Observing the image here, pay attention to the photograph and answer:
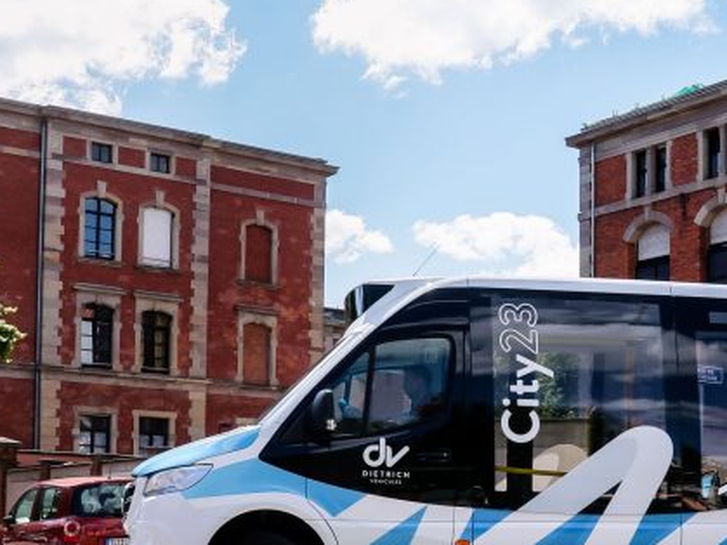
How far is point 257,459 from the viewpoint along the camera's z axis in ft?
42.2

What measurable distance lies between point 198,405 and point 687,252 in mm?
17295

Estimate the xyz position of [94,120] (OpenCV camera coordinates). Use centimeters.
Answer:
(-849, -481, 5032)

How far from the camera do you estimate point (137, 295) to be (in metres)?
50.9

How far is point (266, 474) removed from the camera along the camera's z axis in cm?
1281

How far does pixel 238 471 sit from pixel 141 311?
1522 inches

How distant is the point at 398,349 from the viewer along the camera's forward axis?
13089 mm

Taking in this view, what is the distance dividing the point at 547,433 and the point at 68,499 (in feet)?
39.1

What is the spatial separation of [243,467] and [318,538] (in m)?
0.87

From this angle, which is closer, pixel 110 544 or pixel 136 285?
pixel 110 544

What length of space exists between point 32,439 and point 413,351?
36.6 meters

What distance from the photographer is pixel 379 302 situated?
1335 cm

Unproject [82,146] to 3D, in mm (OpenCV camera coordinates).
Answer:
(-8902, -3986, 50453)

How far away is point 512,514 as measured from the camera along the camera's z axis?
12.9 m

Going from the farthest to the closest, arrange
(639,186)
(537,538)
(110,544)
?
(639,186) → (110,544) → (537,538)

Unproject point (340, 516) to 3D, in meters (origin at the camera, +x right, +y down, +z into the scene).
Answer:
(-0.19, 2.05, 12.77)

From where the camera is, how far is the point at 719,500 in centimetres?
1304

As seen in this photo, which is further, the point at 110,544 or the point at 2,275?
the point at 2,275

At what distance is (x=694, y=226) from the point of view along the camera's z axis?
45.1m

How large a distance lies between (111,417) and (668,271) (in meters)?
18.4

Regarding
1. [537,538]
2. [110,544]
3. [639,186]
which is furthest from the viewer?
[639,186]

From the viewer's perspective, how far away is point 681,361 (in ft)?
43.6
